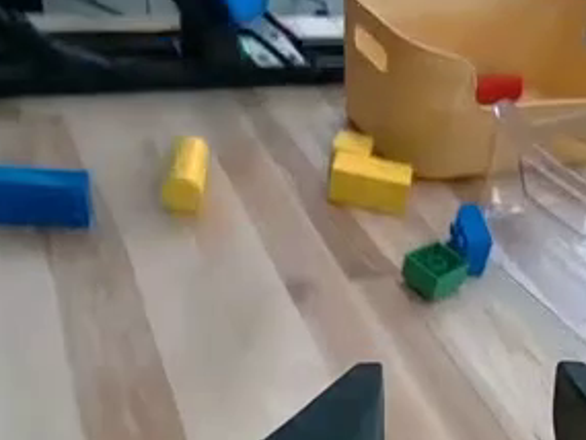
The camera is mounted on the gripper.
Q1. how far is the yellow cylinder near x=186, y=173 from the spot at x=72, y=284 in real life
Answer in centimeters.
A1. 11.3 centimeters

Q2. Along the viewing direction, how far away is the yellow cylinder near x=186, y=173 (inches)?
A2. 19.6 inches

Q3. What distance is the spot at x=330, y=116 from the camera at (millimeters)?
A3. 651 millimeters

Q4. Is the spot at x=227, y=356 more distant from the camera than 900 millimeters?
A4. no

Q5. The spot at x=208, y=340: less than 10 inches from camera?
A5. no

